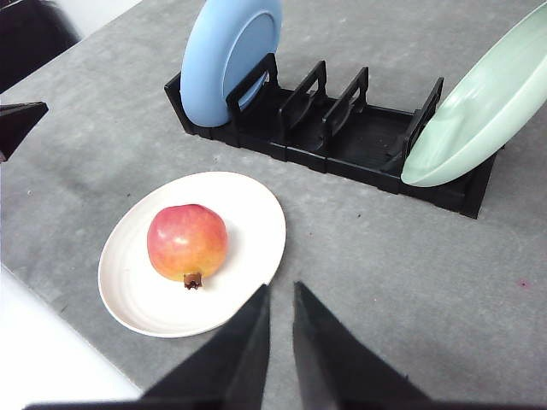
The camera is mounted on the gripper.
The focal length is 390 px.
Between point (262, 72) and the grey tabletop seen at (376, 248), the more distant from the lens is point (262, 72).
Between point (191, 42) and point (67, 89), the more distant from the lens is point (67, 89).
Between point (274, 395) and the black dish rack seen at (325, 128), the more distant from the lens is the black dish rack seen at (325, 128).
